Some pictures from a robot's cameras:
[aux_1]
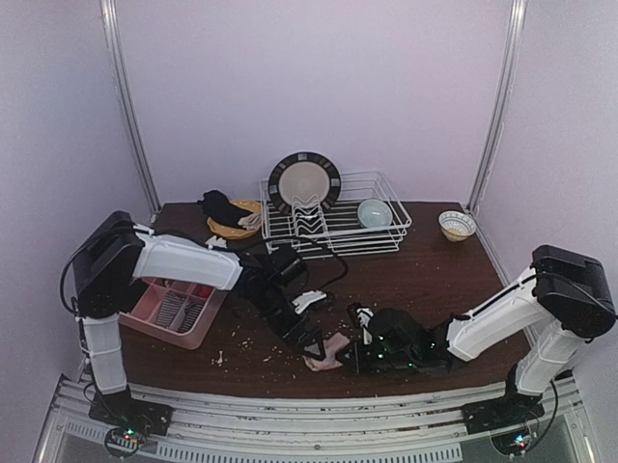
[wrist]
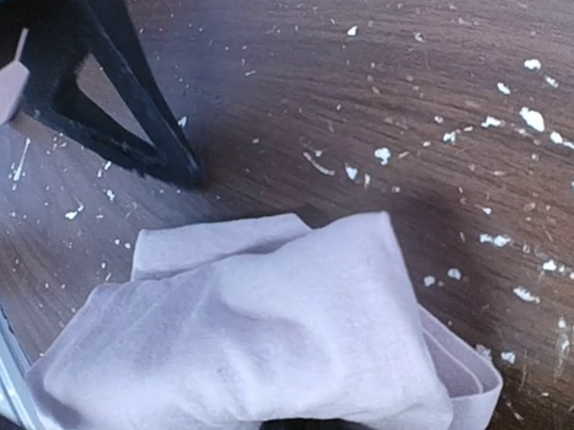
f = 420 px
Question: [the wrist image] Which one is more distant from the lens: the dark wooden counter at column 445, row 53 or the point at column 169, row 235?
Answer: the point at column 169, row 235

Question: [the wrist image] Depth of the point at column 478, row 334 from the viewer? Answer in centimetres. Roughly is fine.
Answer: 8 centimeters

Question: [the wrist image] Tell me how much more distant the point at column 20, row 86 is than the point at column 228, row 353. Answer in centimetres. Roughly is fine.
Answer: 19 centimeters

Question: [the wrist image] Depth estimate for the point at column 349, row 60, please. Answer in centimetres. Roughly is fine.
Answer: 12 centimeters

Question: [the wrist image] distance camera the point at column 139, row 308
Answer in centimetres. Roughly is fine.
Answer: 10 centimeters

